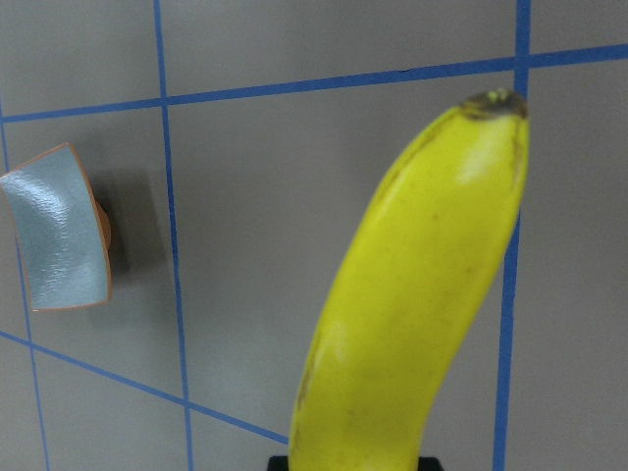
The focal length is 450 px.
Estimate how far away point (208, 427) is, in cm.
60.4
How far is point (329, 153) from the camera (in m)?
0.446
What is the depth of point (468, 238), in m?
0.101
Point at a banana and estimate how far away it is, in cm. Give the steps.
Location: (415, 275)
Endpoints: (344, 257), (476, 311)
Size in the image = sqrt((476 - 344)^2 + (311 - 257)^2) = 143 px
Actual size: about 3.3 cm
Depth = focal length * actual size / size in the image = 450 * 3.3 / 143 = 10.4 cm
